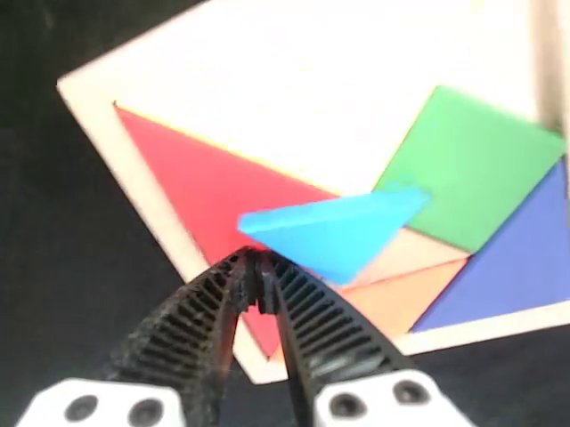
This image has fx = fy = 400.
Q1. What is the depth separation between the surface at (313, 233) and the surface at (139, 283), the farther of the two (cm)? Answer in a sentence.
A1. The gap is 3.1 centimetres.

Q2. Which is further into the scene, the surface at (461, 264) or the surface at (51, 44)? Answer in a sentence.
A2. That would be the surface at (461, 264).

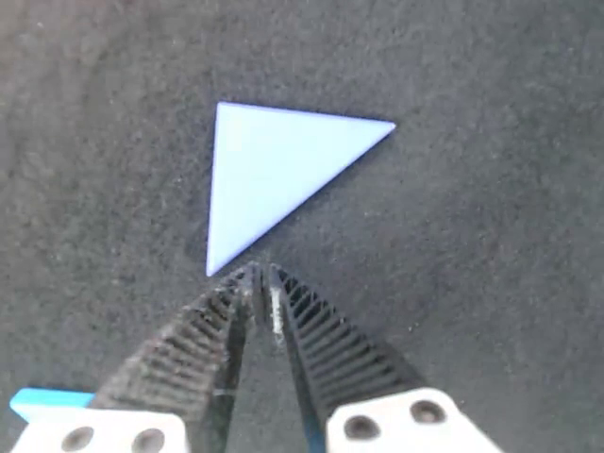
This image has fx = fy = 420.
Q3. What is the depth separation between the surface at (201, 379) and the surface at (436, 253), the farther of the two (cm)? Answer in a sentence.
A3. The gap is 5.6 centimetres.

Q4. Which is further into the scene, the surface at (114, 360) or the surface at (120, 82)? Answer in a sentence.
A4. That would be the surface at (114, 360).

